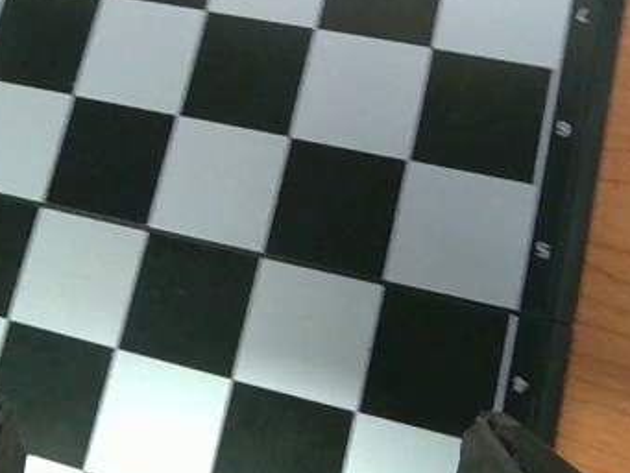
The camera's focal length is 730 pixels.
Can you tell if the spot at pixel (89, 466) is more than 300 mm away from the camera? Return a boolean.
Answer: False
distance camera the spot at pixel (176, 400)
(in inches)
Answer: 7.2 in
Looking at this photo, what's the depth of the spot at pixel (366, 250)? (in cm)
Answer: 18.8 cm
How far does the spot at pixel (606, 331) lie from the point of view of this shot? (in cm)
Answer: 19.8 cm
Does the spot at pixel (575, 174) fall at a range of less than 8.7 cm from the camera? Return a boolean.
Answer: False
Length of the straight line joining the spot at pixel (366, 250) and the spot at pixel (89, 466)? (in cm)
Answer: 8.9 cm
